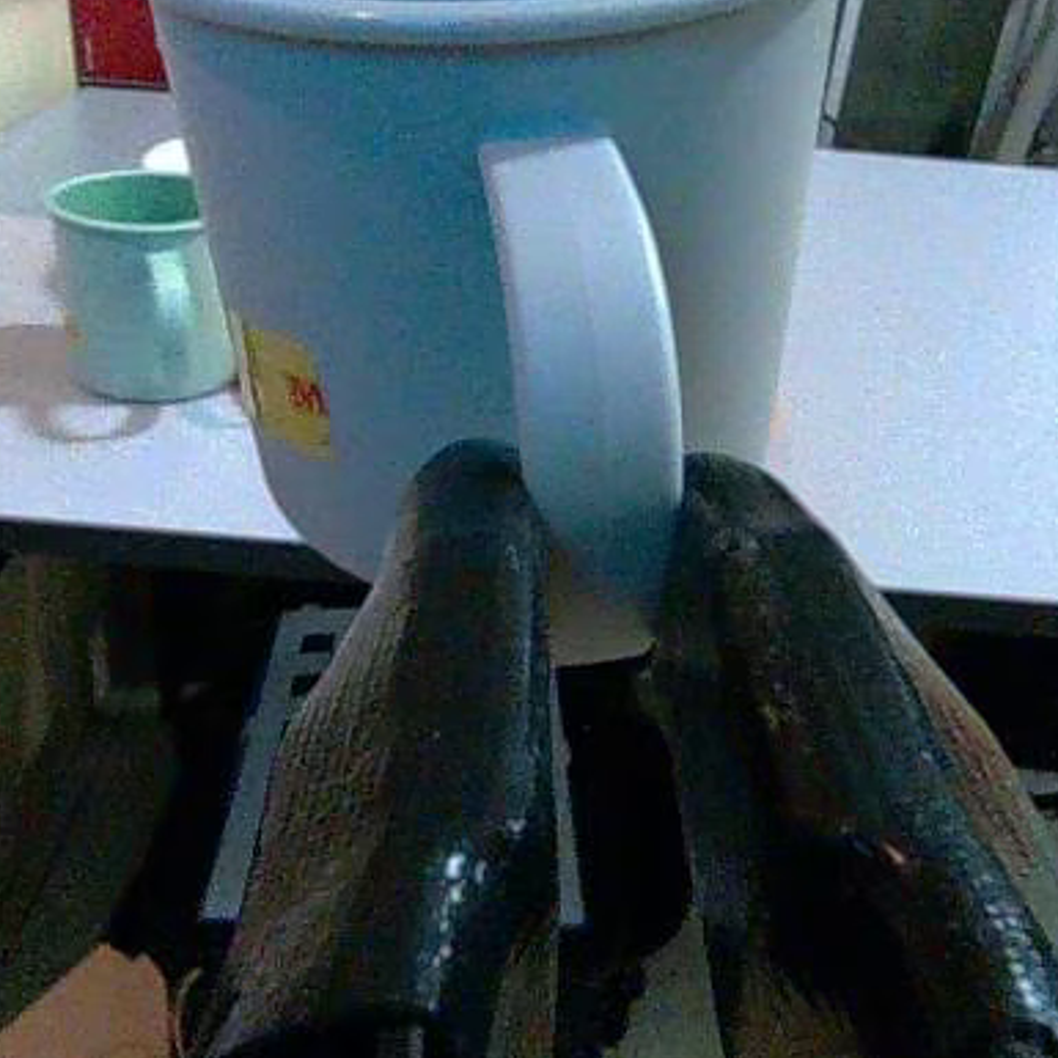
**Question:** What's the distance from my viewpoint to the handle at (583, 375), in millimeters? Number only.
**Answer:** 83

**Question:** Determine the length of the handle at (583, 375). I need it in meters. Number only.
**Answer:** 0.038

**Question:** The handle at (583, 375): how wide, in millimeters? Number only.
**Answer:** 13

